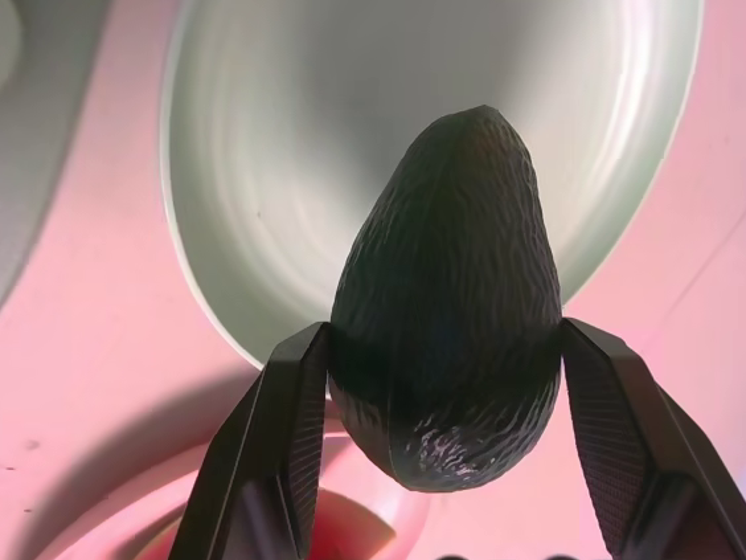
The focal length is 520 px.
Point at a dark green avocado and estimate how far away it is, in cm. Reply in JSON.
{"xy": [446, 314], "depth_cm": 10.2}
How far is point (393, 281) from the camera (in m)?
0.105
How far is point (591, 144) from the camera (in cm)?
20.2
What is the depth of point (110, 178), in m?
0.131
